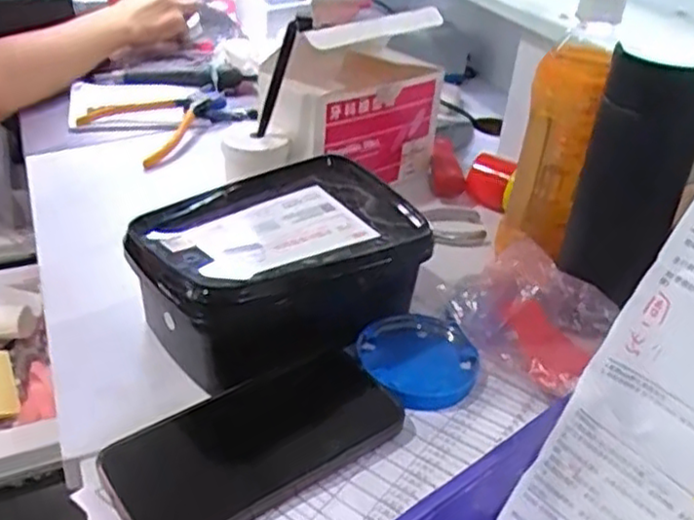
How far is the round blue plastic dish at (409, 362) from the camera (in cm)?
45.8
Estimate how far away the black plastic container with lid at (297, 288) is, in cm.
47.9
